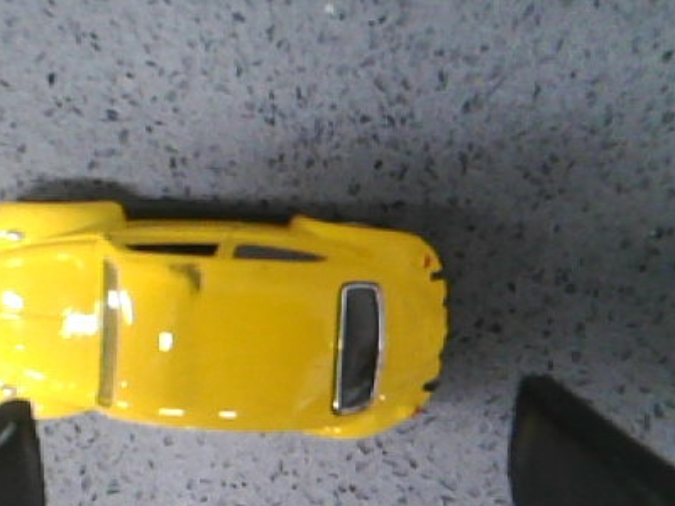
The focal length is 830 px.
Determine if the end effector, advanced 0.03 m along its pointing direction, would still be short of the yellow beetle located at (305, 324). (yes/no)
Yes.
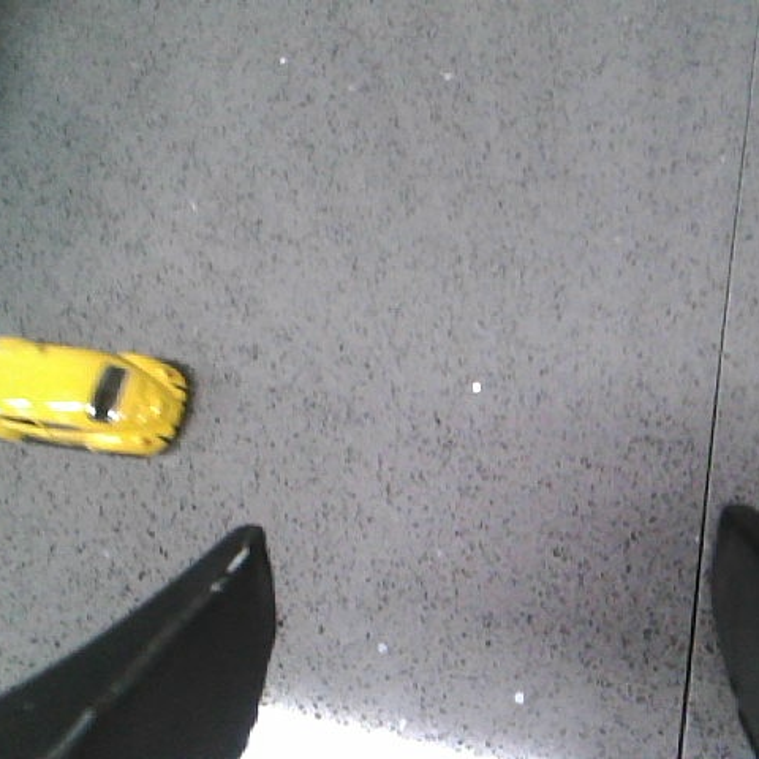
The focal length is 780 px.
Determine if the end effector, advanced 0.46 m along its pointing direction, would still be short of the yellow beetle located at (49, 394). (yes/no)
No.
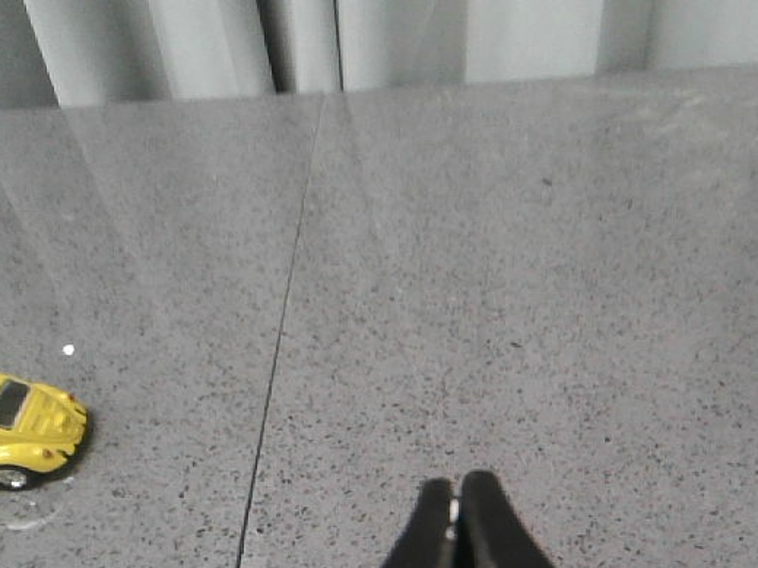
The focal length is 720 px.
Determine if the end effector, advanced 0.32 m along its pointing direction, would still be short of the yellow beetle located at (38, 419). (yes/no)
No.
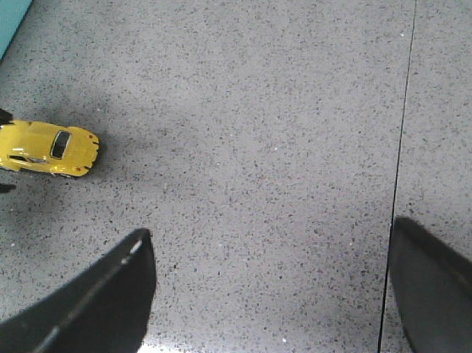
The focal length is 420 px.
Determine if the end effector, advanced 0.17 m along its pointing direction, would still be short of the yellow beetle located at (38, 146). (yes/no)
Yes.
